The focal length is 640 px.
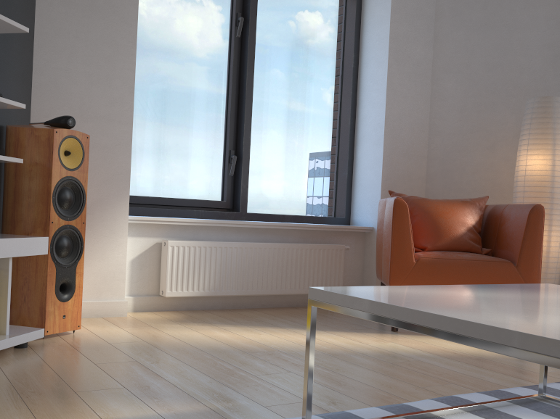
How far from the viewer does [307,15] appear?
5.03 meters

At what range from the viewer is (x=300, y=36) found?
5000mm

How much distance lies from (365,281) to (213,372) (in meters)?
2.54

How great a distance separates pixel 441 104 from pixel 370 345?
2437 mm

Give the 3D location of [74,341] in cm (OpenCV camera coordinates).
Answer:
(-98, 63, 300)

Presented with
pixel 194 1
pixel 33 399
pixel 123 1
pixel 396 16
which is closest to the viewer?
pixel 33 399

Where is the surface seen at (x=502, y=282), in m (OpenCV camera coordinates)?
(1.28, 0.42, 3.78)

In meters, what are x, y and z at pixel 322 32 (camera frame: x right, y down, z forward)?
(0.33, -1.39, 5.11)

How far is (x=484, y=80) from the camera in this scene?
5.02 meters

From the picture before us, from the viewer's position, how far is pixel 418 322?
1498mm

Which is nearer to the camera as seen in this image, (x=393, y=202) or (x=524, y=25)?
(x=393, y=202)

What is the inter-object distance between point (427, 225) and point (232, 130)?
1.53 metres

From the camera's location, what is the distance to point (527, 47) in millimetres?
4962

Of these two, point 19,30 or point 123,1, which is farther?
point 123,1

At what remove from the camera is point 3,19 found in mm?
2744

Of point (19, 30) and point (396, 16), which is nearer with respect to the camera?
point (19, 30)

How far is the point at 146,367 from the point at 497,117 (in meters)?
3.51

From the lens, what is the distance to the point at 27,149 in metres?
3.03

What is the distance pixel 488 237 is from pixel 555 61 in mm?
1579

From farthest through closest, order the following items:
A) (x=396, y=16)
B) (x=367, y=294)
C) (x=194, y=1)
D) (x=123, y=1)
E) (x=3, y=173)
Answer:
(x=396, y=16)
(x=194, y=1)
(x=123, y=1)
(x=3, y=173)
(x=367, y=294)

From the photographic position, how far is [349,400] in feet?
7.55

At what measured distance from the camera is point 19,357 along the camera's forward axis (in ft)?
8.65

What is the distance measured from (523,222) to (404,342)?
1.04m
